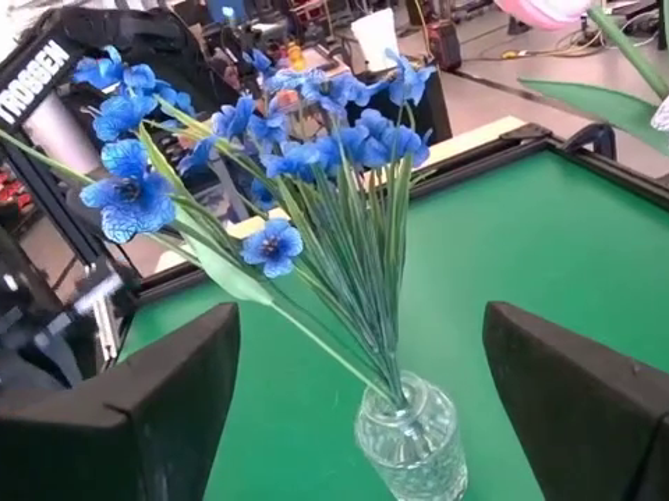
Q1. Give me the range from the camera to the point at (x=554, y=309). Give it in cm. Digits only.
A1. 45.3

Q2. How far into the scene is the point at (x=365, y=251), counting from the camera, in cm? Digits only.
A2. 26.6

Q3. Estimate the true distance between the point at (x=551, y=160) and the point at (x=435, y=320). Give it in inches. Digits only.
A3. 13.9

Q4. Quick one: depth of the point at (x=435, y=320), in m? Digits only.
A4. 0.495

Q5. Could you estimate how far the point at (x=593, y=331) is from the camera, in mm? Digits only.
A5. 416

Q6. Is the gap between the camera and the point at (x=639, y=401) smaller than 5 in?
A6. Yes.

